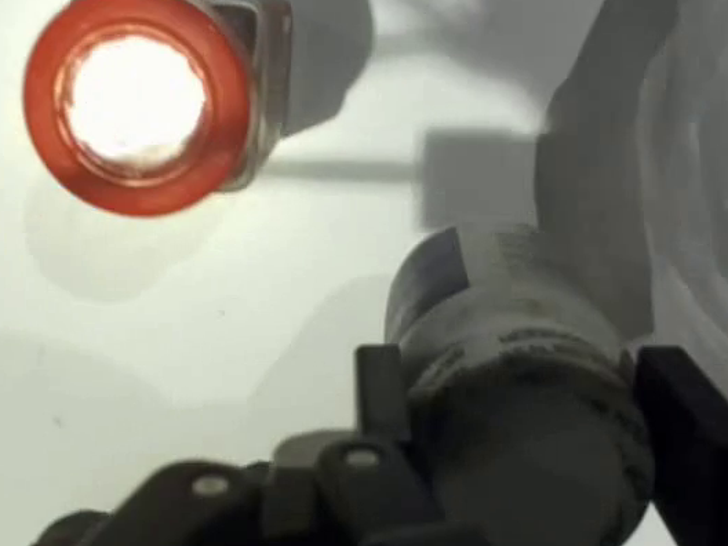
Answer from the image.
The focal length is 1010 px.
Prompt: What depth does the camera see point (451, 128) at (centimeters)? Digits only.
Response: 29.8

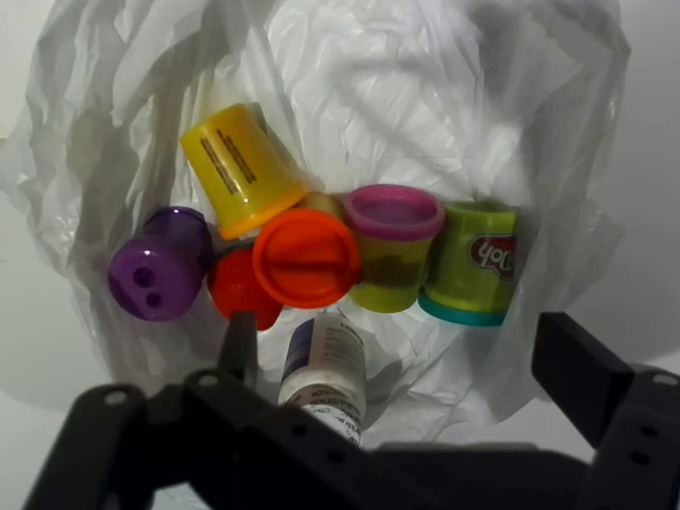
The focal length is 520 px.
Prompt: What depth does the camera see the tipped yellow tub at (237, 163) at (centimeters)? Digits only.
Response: 24.3

